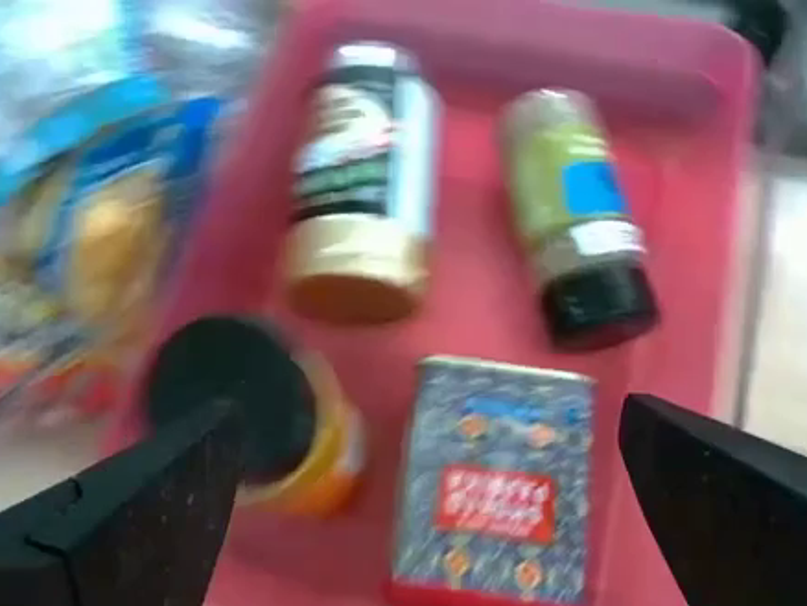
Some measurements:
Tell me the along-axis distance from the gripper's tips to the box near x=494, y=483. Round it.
7 cm

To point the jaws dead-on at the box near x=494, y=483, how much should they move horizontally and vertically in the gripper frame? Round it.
right: 2 cm and down: 6 cm

